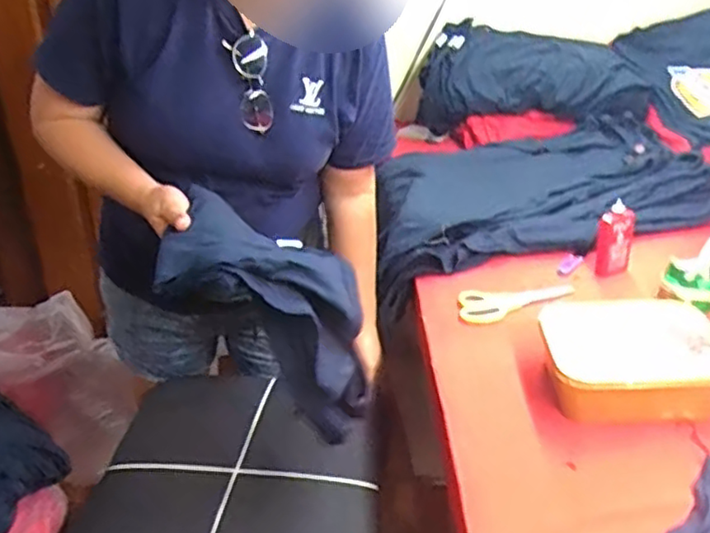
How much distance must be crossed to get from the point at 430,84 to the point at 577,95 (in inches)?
15.29

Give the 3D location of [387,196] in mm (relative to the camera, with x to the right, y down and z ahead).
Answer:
(73, -158, 1497)

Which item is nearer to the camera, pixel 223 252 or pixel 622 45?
pixel 223 252

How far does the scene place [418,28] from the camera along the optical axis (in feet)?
6.667

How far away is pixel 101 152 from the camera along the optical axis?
104.4 centimetres

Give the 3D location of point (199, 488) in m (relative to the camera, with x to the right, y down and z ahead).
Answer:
(-0.224, 0.321, 0.947)

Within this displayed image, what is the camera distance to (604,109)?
1.657 metres

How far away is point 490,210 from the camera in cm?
124.2

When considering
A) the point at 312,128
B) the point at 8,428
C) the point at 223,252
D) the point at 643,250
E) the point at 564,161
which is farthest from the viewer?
the point at 564,161

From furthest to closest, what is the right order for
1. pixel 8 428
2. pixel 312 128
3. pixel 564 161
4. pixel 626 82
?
pixel 626 82
pixel 564 161
pixel 312 128
pixel 8 428

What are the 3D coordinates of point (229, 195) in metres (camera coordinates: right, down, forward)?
(-0.195, -0.111, 1.022)

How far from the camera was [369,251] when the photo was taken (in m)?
1.203

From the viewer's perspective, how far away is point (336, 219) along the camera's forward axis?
116.0cm

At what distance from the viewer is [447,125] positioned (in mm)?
1795

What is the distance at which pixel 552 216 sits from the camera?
4.024 feet

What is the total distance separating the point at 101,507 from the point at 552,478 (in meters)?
0.625

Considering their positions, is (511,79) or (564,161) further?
(511,79)

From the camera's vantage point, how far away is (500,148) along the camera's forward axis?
162.3cm

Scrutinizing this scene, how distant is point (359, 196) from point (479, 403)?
474 mm

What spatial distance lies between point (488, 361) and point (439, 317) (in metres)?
0.131

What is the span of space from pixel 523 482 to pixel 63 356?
53.56 inches

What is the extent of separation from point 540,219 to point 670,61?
0.826 m
